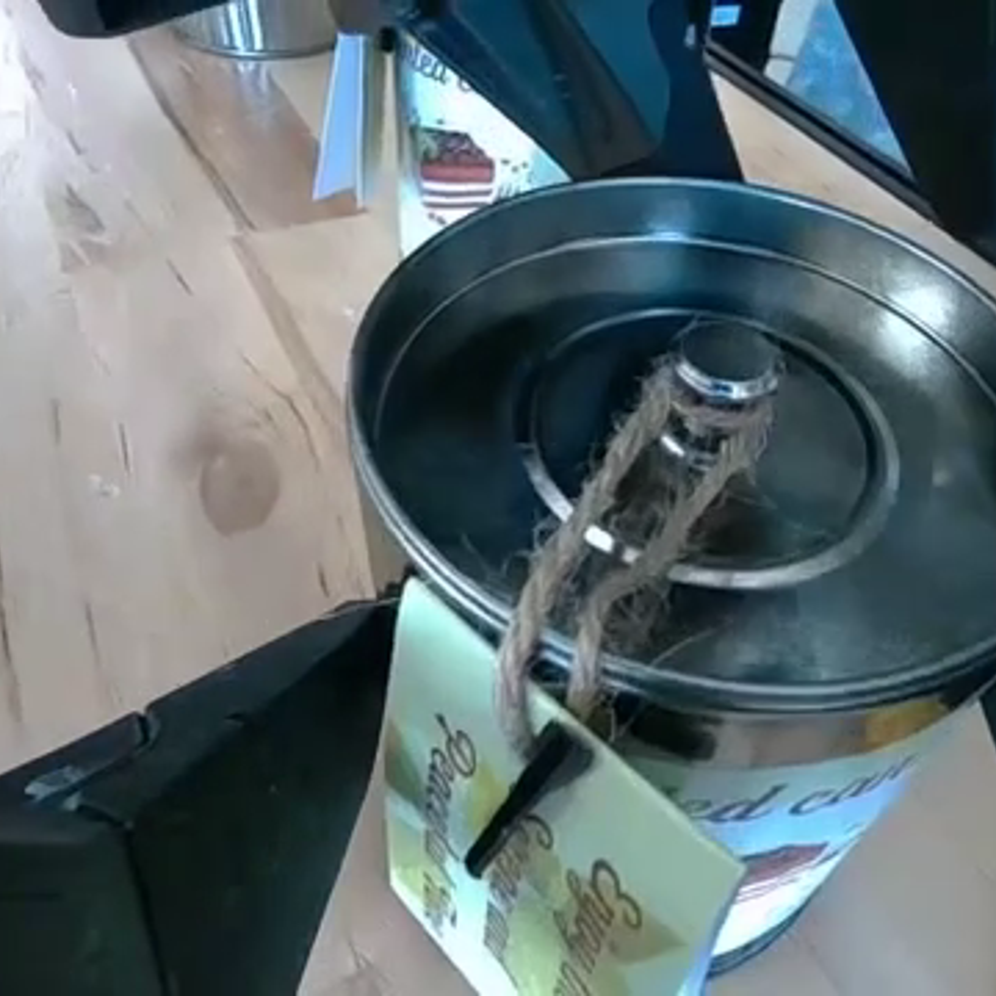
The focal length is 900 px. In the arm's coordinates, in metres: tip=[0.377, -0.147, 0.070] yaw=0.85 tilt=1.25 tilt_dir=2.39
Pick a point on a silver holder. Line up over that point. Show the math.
Silver holder: pixel (726, 527)
Where the gripper would land: (689, 662)
Error right in the image ≈ 0.000 m
Error up in the image ≈ -0.004 m
Image right, in the arm's axes = (cos(yaw), sin(yaw)) = (cos(0.85), sin(0.85)) = (0.660, 0.751)
Image up, in the arm's axes = (-sin(yaw), cos(yaw)) = (-0.751, 0.660)
Move = error right × image right + error up × image up = 0.000 × (0.660, 0.751) + (-0.004) × (-0.751, 0.660) = (0.003, -0.003) m
Target = tip + move = (0.377, -0.147) + (0.003, -0.003) = (0.380, -0.150) m
Length of the move = √(0.003² + (-0.003)²) = 0.004 m
Lined up before moving (within 0.02 m)? 0.004 < 0.02, so yes
